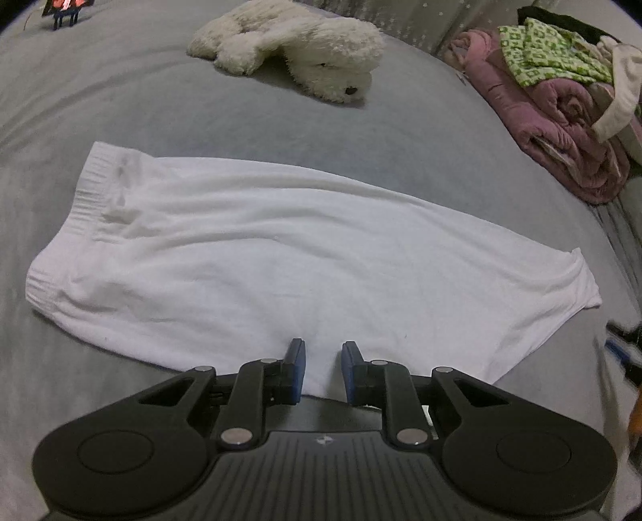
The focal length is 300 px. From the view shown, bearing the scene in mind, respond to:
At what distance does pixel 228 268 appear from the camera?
0.539 feet

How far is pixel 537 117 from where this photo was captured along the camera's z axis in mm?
604

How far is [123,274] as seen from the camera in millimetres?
137

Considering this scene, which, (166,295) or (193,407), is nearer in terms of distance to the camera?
(193,407)

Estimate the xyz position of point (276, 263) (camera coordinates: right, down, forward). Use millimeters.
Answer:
(-29, -8, 178)

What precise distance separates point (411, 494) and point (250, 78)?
0.398m

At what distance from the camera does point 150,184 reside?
0.547 feet

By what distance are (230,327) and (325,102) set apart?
0.998 ft

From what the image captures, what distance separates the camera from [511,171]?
1.577ft

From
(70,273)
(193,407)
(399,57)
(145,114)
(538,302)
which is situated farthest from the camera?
(399,57)

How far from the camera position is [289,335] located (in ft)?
0.518

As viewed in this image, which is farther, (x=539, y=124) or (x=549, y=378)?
(x=539, y=124)

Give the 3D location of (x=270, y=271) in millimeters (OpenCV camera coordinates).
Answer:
(-31, -3, 173)

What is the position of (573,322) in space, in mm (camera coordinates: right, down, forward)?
(345, 64, 302)

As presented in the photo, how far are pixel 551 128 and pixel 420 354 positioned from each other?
0.860 metres

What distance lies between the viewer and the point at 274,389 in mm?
96

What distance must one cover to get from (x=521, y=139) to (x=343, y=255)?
2.601ft

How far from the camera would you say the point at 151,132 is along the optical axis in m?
0.202

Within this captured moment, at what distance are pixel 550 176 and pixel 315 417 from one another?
930 mm

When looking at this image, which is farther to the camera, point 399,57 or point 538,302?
point 399,57

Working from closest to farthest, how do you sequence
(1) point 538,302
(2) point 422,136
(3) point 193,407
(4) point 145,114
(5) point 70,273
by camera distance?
1. (3) point 193,407
2. (5) point 70,273
3. (4) point 145,114
4. (1) point 538,302
5. (2) point 422,136

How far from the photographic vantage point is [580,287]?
359mm

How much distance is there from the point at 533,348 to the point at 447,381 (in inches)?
9.12
